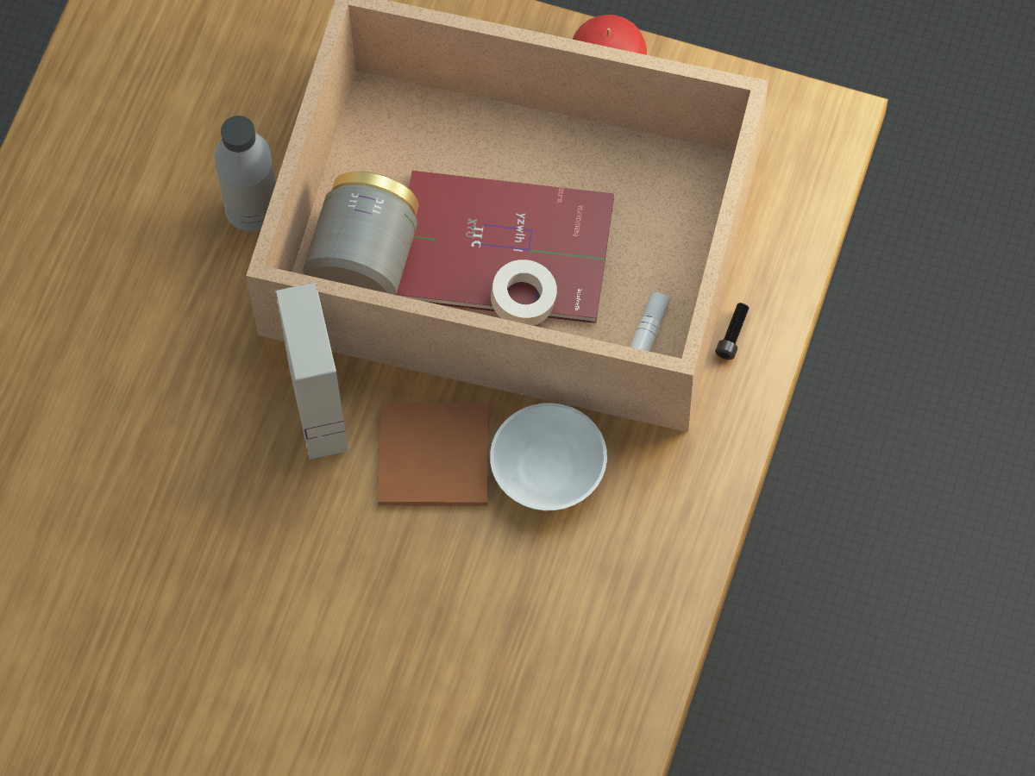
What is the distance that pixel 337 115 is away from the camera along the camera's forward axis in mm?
2995

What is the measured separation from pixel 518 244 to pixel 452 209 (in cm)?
7.1

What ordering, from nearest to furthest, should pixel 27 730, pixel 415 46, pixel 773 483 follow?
pixel 27 730, pixel 415 46, pixel 773 483

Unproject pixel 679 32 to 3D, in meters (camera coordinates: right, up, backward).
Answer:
(0.193, 0.424, -3.845)

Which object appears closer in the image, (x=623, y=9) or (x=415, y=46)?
(x=415, y=46)

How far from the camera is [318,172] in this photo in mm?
2965

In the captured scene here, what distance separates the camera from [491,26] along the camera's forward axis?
291.7cm

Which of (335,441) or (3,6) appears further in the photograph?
(3,6)

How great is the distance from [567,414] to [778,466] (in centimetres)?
79.0

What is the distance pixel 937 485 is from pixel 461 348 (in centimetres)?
92.8

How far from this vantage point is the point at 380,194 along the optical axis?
9.455 feet

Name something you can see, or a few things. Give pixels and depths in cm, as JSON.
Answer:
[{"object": "box", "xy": [312, 370], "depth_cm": 272.1}]

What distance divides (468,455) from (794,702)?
2.524ft

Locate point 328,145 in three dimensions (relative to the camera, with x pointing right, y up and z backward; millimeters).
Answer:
(-175, 224, -2982)

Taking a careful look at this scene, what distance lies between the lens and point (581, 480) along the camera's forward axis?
9.354 feet

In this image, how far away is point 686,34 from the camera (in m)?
3.843

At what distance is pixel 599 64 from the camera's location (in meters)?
2.911

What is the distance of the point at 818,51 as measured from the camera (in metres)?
3.831
